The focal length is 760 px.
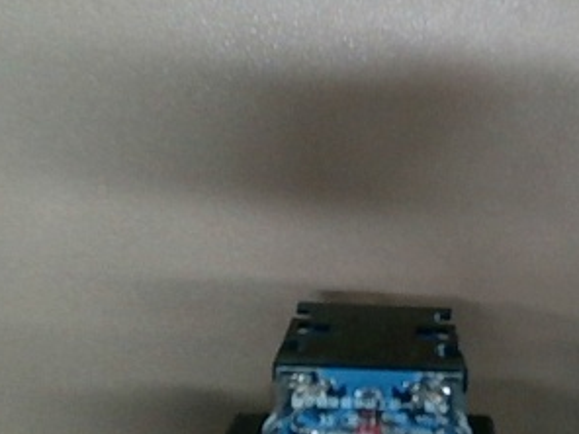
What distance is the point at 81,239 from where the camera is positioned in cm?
18.0

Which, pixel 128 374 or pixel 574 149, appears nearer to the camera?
pixel 574 149

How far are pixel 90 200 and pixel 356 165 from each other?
60 mm

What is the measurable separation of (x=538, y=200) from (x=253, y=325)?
7.1 cm

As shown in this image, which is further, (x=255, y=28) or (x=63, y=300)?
(x=63, y=300)

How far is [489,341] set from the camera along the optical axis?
16.9 cm

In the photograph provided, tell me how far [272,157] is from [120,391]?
6.7 cm

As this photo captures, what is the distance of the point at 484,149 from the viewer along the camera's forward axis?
160mm

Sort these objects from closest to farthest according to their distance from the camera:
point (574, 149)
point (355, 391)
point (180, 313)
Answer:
1. point (355, 391)
2. point (574, 149)
3. point (180, 313)

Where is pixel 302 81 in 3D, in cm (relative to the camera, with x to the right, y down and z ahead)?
(0.3, -2.9, 16.4)

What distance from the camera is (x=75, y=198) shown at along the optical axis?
0.18m

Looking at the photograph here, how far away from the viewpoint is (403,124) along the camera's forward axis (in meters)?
0.16

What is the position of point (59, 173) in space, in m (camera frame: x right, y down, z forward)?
(-0.050, -0.010, 0.177)

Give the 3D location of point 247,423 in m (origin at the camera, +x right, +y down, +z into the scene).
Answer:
(-0.008, 0.041, 0.157)

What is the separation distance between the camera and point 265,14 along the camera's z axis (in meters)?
0.16

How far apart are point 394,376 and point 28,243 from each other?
0.307 feet

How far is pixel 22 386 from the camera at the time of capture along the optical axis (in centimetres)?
19.0

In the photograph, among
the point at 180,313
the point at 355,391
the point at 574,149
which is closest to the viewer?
the point at 355,391

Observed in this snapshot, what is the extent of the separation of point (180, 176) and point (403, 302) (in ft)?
0.19

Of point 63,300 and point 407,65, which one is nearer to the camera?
point 407,65

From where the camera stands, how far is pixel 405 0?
0.515 feet

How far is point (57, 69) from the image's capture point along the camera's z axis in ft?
0.57

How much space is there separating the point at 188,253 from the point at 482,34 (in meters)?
0.08
